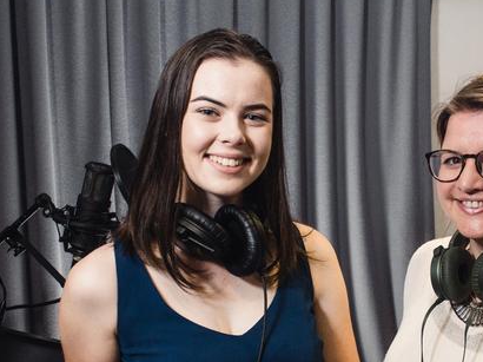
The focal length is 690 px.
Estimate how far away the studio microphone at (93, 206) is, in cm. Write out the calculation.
Opposite edges: (113, 171), (72, 261)
True span parallel to the image plane ≈ 23.1 cm
Span in the image = √((113 - 72)² + (261 - 171)²) = 99 px
Distance from the camera = focal length × true span / span in the image = 690 × 23.1 / 99 = 161.0 cm
